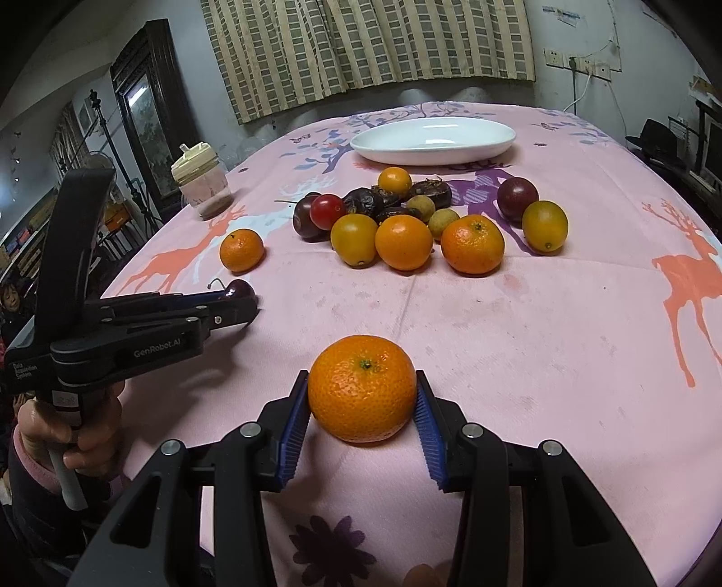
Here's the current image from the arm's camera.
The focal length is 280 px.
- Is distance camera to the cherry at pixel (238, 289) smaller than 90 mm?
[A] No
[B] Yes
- A
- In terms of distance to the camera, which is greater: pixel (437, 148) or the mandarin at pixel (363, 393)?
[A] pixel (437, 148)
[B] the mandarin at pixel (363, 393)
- A
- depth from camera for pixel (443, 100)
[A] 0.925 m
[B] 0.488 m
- A
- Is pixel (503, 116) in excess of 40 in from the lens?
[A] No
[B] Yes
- A
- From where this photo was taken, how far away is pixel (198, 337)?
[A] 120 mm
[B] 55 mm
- A
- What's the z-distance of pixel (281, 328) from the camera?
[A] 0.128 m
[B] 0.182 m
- B
